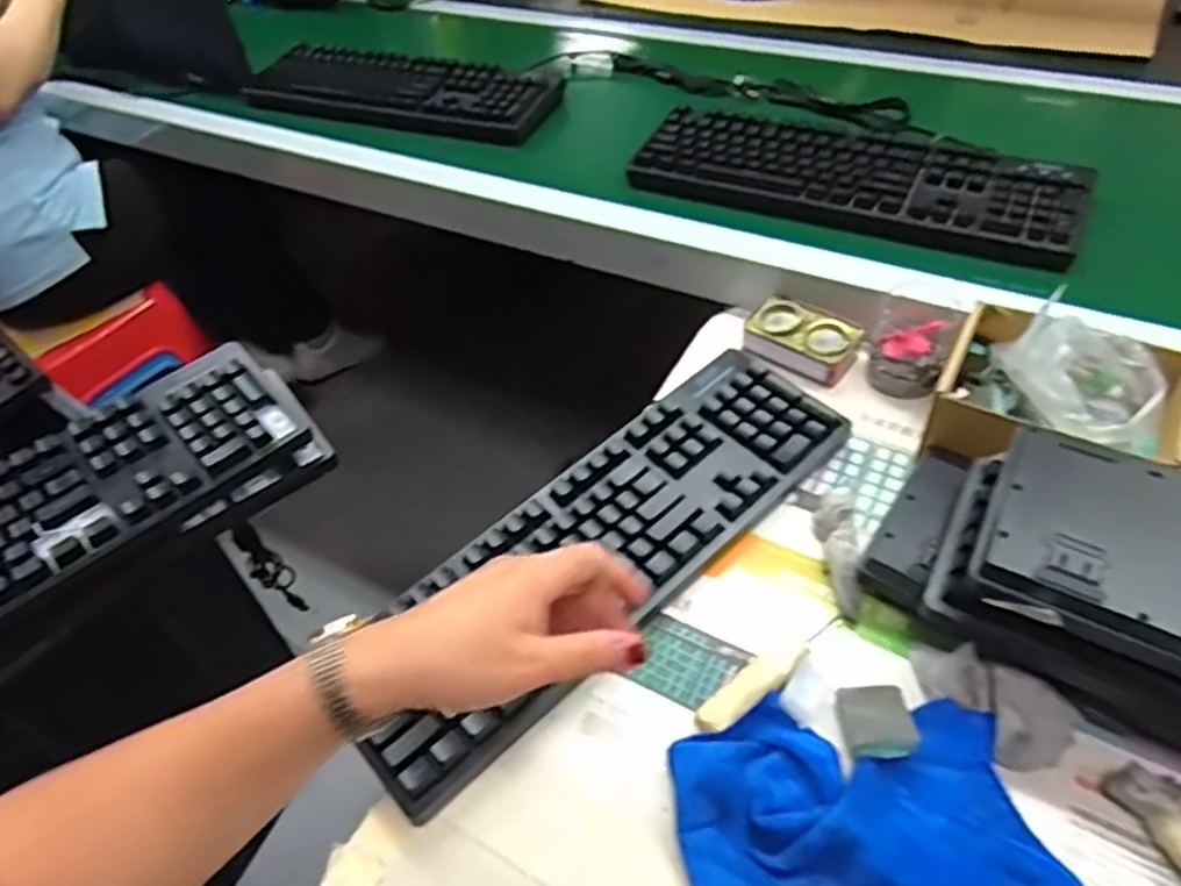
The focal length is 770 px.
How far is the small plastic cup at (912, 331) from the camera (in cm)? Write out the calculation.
Opposite edges: (936, 285), (885, 394)
Actual size: about 10.3 cm
Apparent size = sqrt((936 - 885)^2 + (394 - 285)^2) = 120 px
Depth = focal length * actual size / apparent size = 770 * 10.3 / 120 = 66.1 cm
